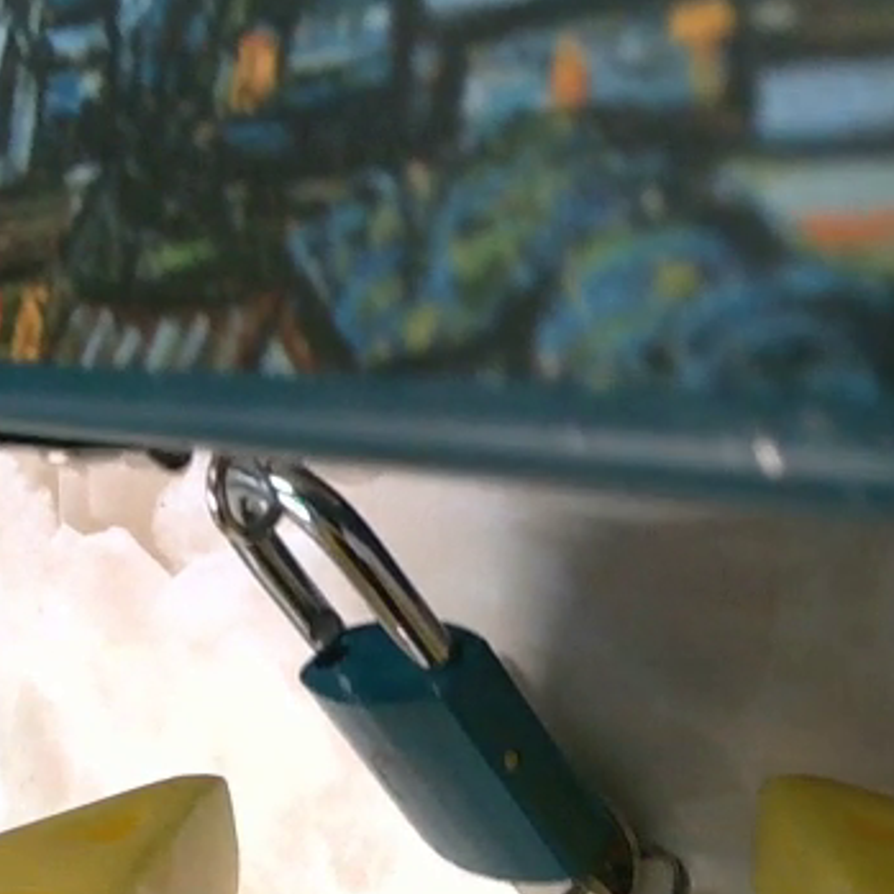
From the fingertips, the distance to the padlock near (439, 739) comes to 0.5 in.
